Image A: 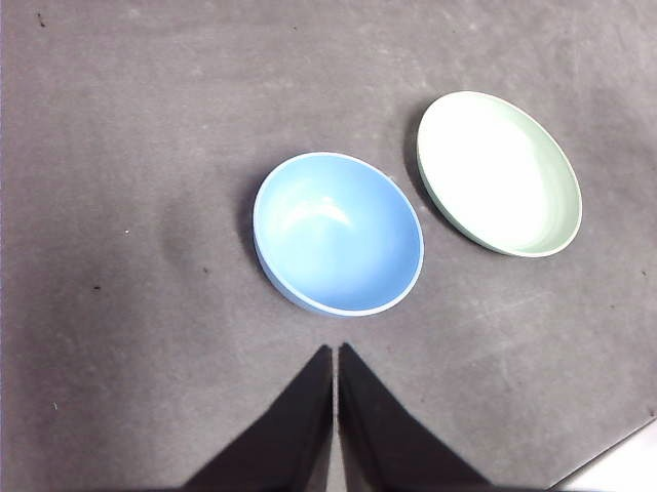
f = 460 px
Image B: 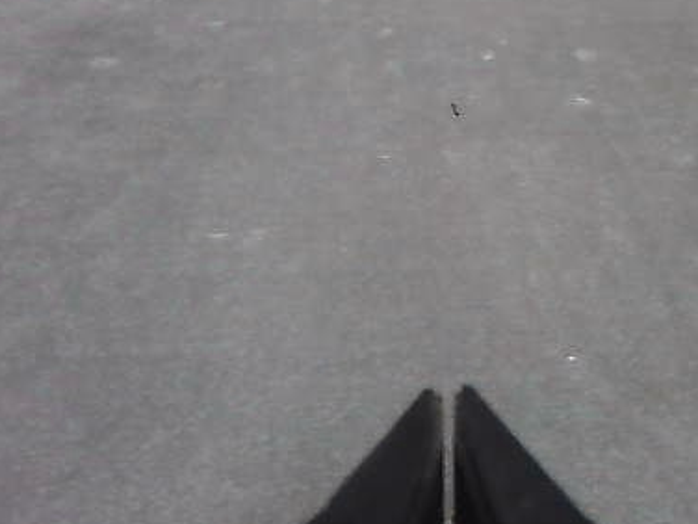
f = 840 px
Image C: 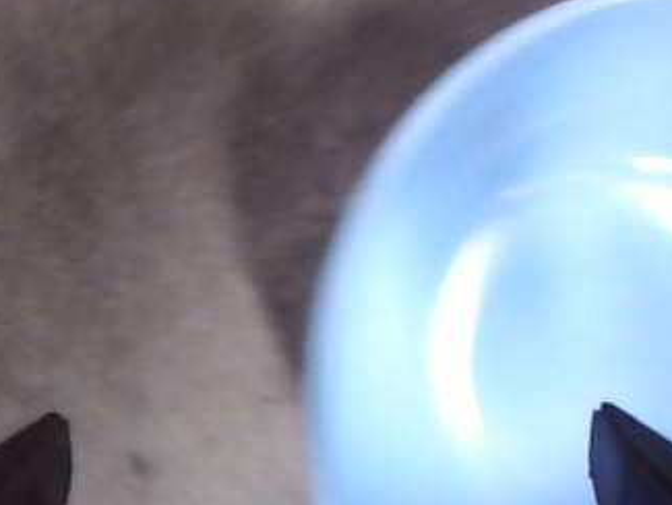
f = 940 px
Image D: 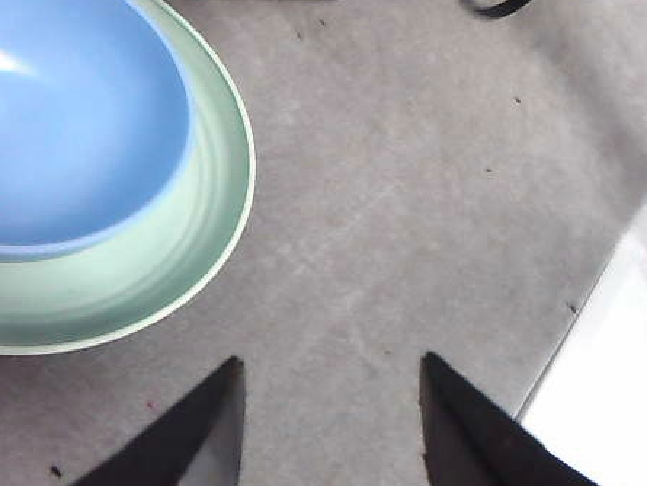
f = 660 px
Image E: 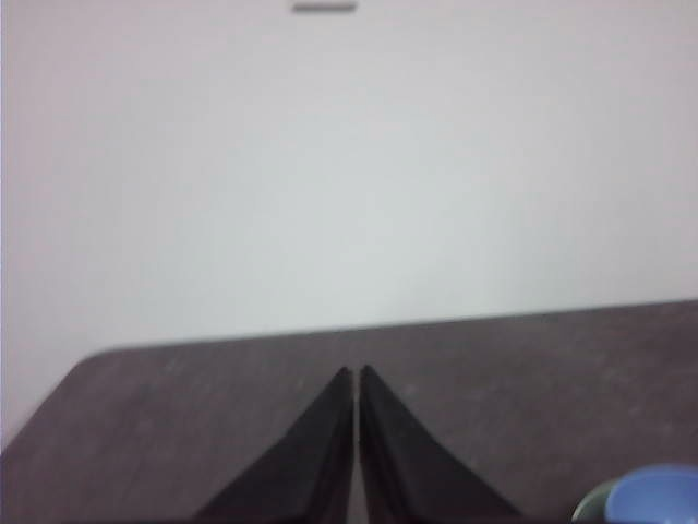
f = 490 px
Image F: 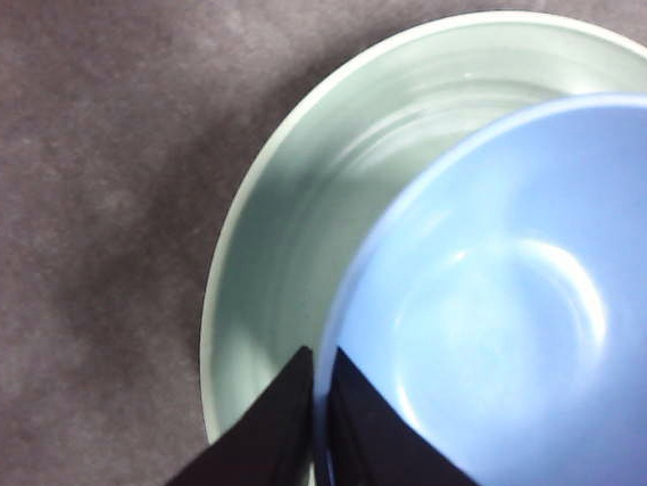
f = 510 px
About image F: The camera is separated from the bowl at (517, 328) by 16 cm.
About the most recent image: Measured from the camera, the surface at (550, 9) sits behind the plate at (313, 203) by 3 cm.
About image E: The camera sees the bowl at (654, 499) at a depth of 36 cm.
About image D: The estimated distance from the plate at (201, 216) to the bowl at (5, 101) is 10 cm.
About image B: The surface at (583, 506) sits 25 cm from the camera.
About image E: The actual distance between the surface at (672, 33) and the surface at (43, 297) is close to 96 cm.
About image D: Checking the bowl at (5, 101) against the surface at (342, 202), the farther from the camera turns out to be the surface at (342, 202).
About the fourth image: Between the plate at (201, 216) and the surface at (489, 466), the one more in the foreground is the surface at (489, 466).
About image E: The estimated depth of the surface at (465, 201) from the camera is 73 cm.
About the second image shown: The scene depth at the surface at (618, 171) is 41 cm.
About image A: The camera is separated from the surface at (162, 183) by 37 cm.
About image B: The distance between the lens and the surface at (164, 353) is 31 cm.
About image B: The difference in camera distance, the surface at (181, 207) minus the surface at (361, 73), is -12 cm.
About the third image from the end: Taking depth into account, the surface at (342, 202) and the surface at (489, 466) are 30 cm apart.
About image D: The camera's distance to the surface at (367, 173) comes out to 40 cm.
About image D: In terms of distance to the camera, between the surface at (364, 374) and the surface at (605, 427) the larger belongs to the surface at (605, 427).
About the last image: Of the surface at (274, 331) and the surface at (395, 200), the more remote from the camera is the surface at (274, 331).
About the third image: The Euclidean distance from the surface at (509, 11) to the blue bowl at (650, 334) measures 7 cm.
